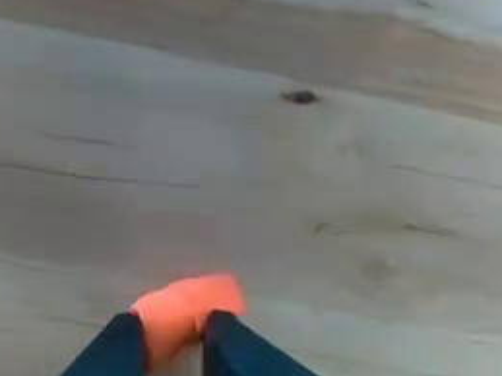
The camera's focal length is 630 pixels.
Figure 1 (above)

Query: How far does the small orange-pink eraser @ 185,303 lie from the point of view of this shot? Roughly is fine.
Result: about 11 centimetres
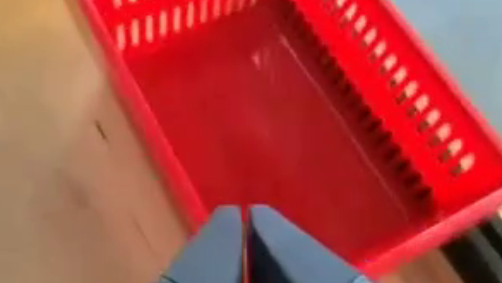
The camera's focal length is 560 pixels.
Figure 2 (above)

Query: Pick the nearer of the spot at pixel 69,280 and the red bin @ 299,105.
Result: the spot at pixel 69,280
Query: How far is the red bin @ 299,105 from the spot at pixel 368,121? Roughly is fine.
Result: about 3 centimetres
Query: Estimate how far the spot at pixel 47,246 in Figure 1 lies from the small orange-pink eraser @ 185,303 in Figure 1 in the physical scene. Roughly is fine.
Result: about 3 centimetres
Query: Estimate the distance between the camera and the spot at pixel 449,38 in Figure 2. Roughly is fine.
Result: about 150 centimetres
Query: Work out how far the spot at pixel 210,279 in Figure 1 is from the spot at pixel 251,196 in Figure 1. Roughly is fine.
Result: about 2 centimetres
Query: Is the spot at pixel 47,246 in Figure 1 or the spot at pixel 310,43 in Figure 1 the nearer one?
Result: the spot at pixel 47,246 in Figure 1
